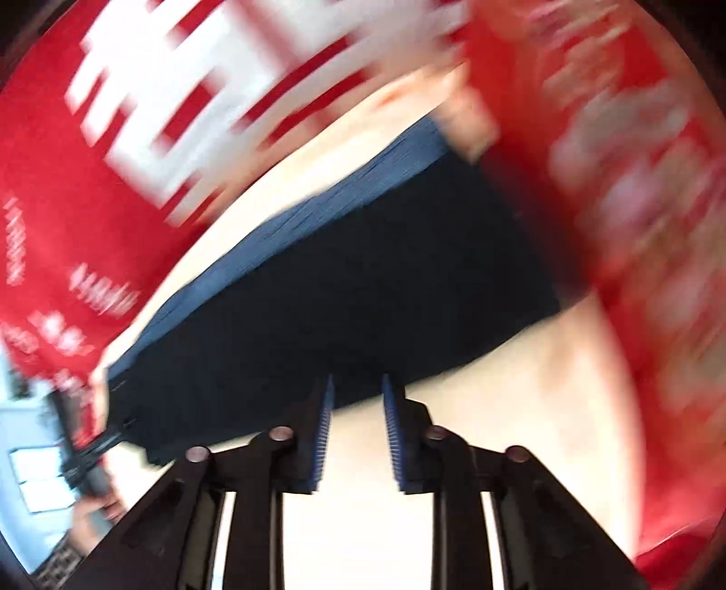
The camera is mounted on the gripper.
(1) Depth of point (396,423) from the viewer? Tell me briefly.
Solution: In camera coordinates, point (396,423) has a depth of 0.084 metres.
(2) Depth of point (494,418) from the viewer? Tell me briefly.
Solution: In camera coordinates, point (494,418) has a depth of 0.119 metres.
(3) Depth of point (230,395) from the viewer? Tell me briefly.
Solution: In camera coordinates, point (230,395) has a depth of 0.190 metres.
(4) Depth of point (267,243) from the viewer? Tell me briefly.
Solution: In camera coordinates, point (267,243) has a depth of 0.200 metres.
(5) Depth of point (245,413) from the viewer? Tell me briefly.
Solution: In camera coordinates, point (245,413) has a depth of 0.183 metres.
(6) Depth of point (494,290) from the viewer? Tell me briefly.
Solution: In camera coordinates, point (494,290) has a depth of 0.123 metres.
